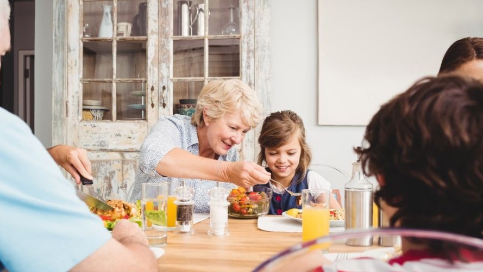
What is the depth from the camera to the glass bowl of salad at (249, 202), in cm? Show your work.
Edges: (227, 197), (271, 197)
Physical size across the line of sight ≈ 17.4 cm
Size in pixels = 271 − 227 = 44 px
Focal length ≈ 430 px
Depth = focal length × physical size / size in pixels = 430 × 17.4 / 44 = 170.0 cm
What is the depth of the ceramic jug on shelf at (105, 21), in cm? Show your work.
Edges: (105, 4), (105, 37)
Physical size across the line of sight ≈ 25.8 cm
Size in pixels = 37 − 4 = 33 px
Depth = focal length × physical size / size in pixels = 430 × 25.8 / 33 = 336.2 cm
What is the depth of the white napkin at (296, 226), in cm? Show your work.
Edges: (256, 227), (343, 227)
Physical size across the line of sight ≈ 31.8 cm
Size in pixels = 343 − 256 = 87 px
Depth = focal length × physical size / size in pixels = 430 × 31.8 / 87 = 157.2 cm
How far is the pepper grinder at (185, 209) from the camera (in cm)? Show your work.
Edges: (184, 185), (184, 233)
Physical size across the line of sight ≈ 15.8 cm
Size in pixels = 233 − 185 = 48 px
Depth = focal length × physical size / size in pixels = 430 × 15.8 / 48 = 141.5 cm
